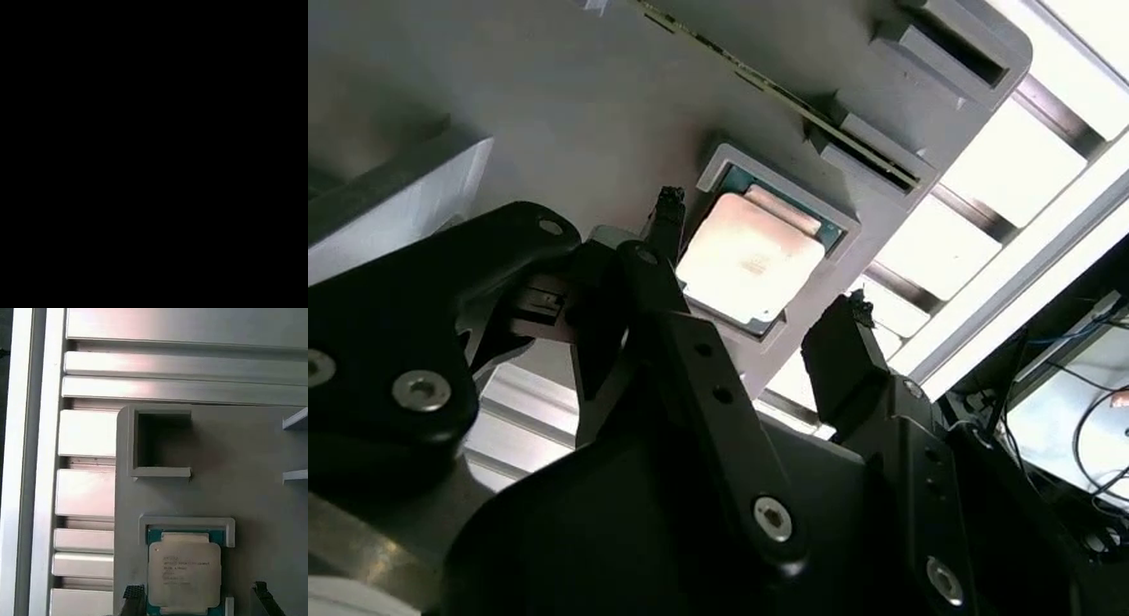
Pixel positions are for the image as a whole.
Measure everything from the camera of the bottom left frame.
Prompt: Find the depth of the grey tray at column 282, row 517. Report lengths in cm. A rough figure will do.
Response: 19 cm

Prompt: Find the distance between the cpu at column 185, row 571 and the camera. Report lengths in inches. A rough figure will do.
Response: 7 in

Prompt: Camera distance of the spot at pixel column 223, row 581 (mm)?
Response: 192 mm

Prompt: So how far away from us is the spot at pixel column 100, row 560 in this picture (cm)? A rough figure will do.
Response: 21 cm

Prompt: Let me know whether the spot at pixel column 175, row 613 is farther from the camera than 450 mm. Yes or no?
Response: no

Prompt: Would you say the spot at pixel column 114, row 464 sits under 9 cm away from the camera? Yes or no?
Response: no

